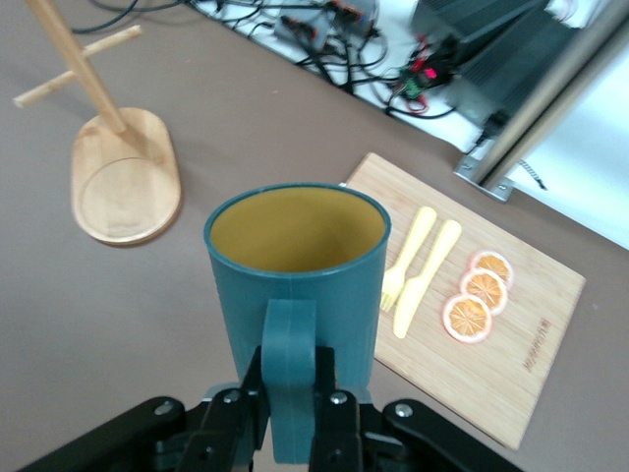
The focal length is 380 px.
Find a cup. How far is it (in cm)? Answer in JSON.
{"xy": [298, 250], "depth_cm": 19.9}
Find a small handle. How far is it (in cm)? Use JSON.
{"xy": [425, 220], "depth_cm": 50.0}
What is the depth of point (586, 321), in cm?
48.4
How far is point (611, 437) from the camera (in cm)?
43.3
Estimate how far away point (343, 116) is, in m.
0.587
